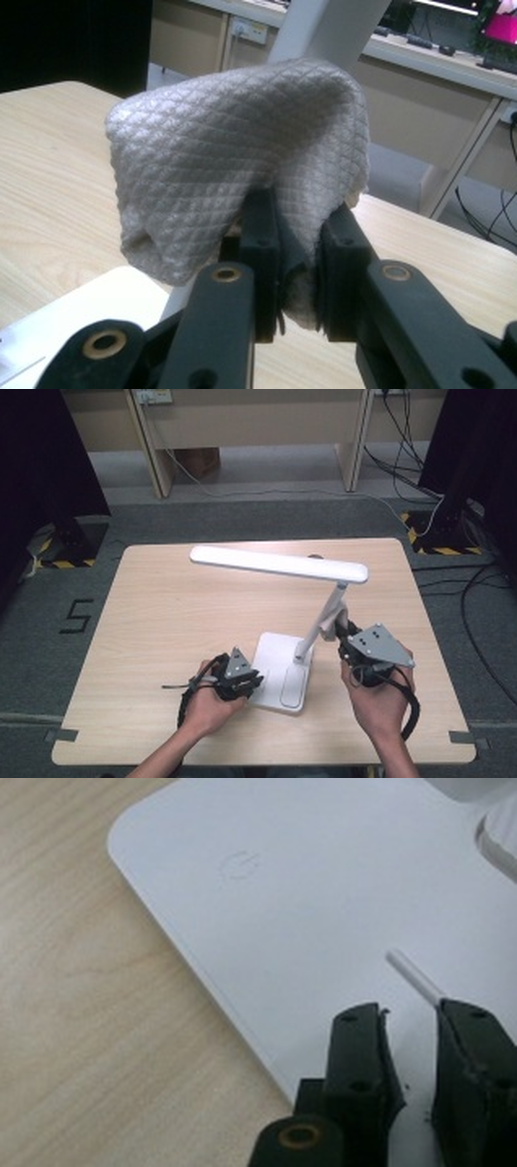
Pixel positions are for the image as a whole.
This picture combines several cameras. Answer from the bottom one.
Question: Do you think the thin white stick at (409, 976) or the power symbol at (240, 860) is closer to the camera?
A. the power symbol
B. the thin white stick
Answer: B

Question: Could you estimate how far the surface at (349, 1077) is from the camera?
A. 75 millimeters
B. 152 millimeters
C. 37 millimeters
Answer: A

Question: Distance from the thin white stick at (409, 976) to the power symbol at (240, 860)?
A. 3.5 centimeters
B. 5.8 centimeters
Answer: B

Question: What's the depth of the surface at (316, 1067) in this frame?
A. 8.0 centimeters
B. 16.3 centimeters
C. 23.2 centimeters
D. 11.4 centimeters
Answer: D

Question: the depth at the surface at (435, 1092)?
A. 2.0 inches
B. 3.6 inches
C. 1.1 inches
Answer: B

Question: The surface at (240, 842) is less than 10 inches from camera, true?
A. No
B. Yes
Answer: B

